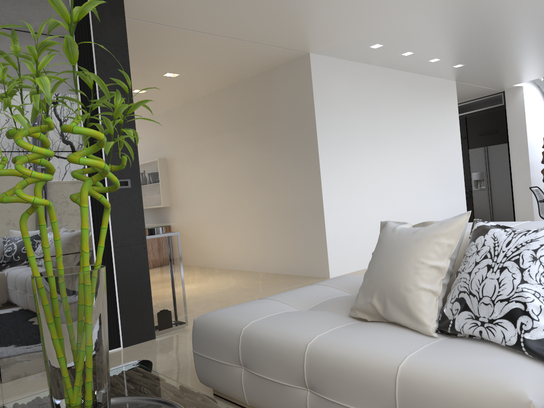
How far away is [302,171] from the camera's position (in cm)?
629

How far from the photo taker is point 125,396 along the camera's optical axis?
1.69 metres

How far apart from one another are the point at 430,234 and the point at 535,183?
353 inches

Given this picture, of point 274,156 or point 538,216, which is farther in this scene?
point 538,216

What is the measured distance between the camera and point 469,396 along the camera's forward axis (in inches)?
58.1

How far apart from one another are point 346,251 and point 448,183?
2965 mm

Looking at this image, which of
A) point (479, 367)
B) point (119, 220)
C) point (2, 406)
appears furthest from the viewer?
point (119, 220)

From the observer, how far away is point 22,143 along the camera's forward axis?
3.65 feet

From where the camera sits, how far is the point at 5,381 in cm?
323

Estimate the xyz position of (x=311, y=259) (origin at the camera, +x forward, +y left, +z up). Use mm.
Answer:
(6290, -521, -741)

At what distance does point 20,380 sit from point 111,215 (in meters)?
1.32

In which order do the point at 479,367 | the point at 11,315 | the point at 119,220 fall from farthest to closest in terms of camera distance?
1. the point at 119,220
2. the point at 11,315
3. the point at 479,367

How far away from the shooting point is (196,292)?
5893 millimetres

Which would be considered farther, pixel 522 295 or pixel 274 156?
pixel 274 156

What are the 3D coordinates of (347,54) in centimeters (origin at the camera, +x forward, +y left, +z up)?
(627, -101, 198)

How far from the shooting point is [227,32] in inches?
198

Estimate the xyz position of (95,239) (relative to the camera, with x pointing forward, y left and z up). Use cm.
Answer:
(370, 138, -28)

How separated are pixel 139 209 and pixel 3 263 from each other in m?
1.07

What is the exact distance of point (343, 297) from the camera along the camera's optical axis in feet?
8.97

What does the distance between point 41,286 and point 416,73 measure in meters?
7.38

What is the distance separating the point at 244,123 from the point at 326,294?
15.2 ft

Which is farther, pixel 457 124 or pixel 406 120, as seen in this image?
pixel 457 124

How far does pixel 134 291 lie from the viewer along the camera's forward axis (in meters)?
3.88
